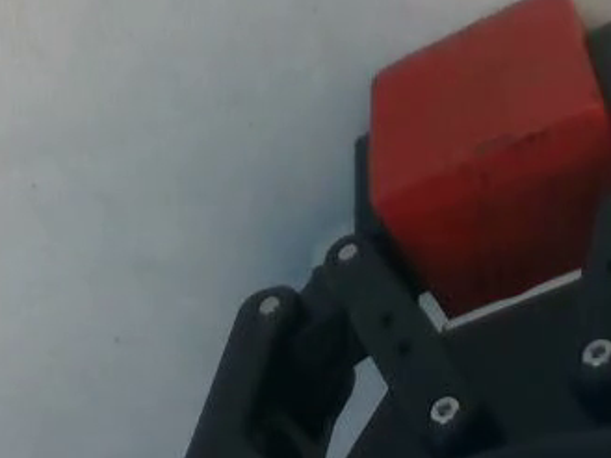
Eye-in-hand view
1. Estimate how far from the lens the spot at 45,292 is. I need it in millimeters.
The spot at 45,292 sits about 313mm away.
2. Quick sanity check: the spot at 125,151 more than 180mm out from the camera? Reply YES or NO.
YES
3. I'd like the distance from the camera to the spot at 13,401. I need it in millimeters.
It's 341mm away.
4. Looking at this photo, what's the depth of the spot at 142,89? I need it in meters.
It's about 0.270m away.
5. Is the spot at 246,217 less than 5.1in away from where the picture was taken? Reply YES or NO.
NO
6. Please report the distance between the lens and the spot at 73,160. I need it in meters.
Approximately 0.285m.
